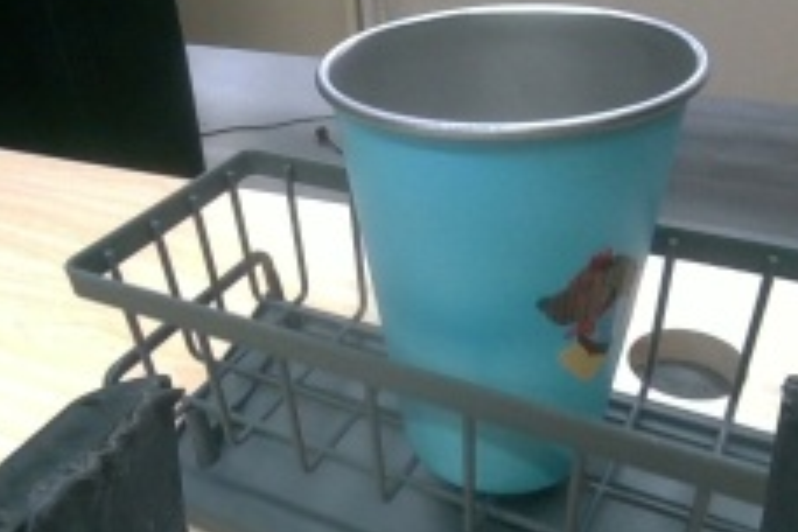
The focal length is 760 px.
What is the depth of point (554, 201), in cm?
15.0
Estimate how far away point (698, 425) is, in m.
0.241
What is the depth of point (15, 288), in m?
0.411
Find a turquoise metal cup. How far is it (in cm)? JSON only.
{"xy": [509, 103], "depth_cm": 21.8}
